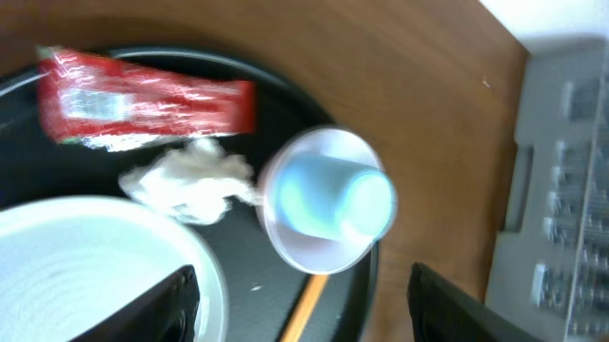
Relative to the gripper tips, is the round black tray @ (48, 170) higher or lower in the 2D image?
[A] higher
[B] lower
A
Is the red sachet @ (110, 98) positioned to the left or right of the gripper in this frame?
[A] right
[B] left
B
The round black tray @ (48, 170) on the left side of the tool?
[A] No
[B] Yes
B
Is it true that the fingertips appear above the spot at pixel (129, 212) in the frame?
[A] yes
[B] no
B
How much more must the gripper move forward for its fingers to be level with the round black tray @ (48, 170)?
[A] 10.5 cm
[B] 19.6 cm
A
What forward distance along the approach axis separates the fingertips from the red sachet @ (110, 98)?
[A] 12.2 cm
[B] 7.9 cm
A
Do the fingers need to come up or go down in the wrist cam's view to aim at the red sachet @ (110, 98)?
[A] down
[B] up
B
